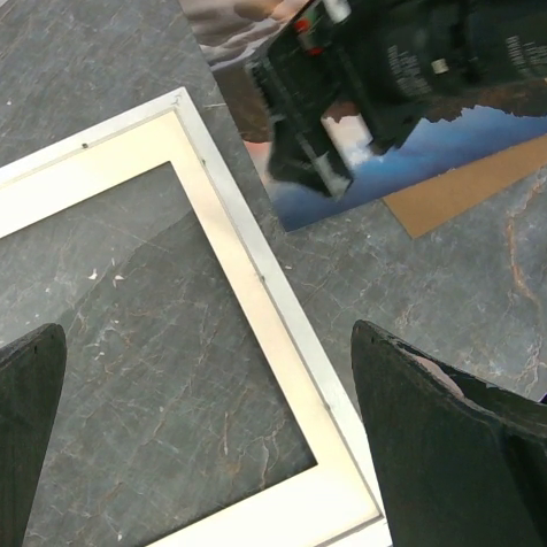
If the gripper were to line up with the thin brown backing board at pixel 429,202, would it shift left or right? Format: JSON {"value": "right"}
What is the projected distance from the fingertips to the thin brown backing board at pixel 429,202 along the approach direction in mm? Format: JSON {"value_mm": 261}
